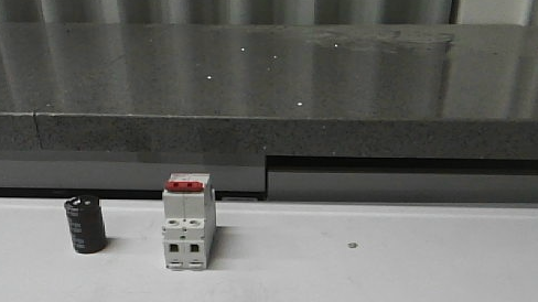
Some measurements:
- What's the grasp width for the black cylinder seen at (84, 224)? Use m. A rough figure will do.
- 0.03 m
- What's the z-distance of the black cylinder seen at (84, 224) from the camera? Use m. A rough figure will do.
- 0.48 m
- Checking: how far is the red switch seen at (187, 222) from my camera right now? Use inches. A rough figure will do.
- 18 in
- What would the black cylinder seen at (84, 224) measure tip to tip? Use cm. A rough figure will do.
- 5 cm
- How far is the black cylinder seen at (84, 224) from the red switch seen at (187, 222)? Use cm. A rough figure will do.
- 10 cm
